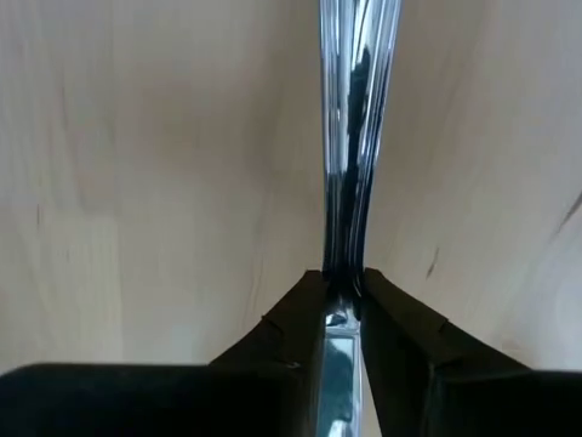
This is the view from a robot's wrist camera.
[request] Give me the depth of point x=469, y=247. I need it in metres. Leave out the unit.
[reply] 0.130
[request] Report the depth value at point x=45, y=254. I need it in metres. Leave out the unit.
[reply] 0.136
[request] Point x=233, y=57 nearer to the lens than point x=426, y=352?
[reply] nope
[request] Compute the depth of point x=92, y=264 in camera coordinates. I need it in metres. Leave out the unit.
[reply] 0.137
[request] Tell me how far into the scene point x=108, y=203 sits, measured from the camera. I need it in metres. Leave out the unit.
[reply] 0.126
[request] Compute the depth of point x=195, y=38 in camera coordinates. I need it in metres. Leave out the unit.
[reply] 0.103
